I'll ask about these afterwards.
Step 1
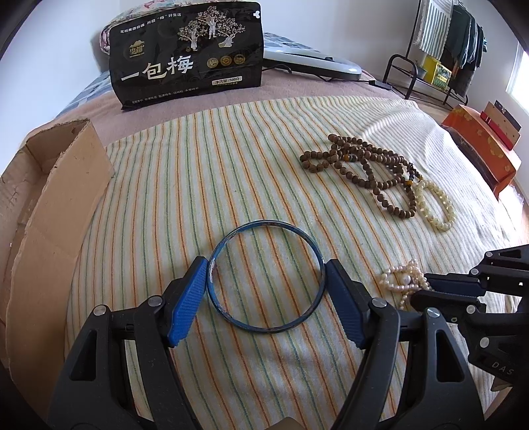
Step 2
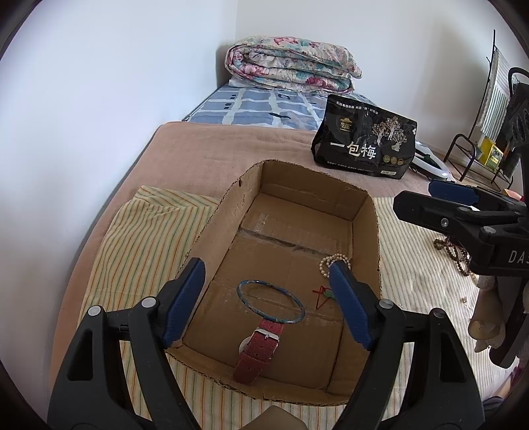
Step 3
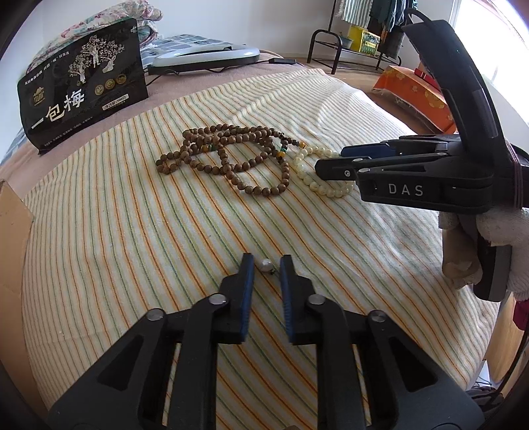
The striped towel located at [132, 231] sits 4.9 inches from the camera.
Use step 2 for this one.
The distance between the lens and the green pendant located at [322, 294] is 8.3 inches.
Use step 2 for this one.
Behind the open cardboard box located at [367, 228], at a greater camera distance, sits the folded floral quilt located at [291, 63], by 24.7 inches.
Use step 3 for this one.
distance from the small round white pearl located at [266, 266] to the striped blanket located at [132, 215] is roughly 4.2 inches
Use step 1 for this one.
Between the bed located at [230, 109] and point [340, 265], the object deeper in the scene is the bed located at [230, 109].
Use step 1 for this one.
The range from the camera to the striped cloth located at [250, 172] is 6.4 inches.
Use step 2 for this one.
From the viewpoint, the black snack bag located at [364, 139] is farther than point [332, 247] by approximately 4.4 inches.
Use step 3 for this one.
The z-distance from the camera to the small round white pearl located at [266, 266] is 4.7 inches.
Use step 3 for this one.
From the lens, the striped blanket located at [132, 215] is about 5.2 inches away.
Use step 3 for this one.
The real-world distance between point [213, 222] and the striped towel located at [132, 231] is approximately 2.5 inches.
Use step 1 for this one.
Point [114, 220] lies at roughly 5.0 inches from the camera.
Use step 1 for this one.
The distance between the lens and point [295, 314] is 4.0 inches.
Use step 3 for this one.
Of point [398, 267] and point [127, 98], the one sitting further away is point [127, 98].
